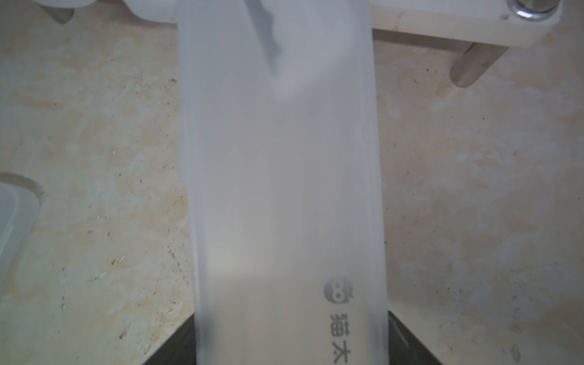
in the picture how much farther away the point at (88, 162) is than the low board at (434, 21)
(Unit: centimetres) Just about 6.4cm.
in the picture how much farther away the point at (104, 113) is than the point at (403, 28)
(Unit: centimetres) Just about 6.9cm.
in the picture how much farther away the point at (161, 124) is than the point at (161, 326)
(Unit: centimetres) Just about 4.5cm.
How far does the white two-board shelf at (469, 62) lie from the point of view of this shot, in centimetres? It's roughly 18.8cm from the lens.
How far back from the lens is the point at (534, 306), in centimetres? 15.9cm, roughly.
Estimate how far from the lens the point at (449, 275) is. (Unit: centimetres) 16.9cm or so.
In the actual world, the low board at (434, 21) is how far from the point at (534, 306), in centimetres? Best guess: 21.5cm.
